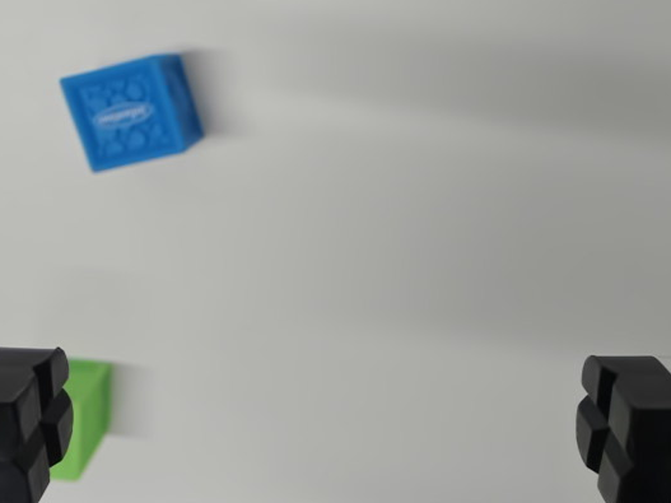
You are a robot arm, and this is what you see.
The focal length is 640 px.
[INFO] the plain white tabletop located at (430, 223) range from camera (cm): 41.5
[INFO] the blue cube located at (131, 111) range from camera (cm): 35.2
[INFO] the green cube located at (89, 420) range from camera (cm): 41.3
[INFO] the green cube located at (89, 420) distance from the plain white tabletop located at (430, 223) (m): 0.251
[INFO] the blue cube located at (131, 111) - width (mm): 70
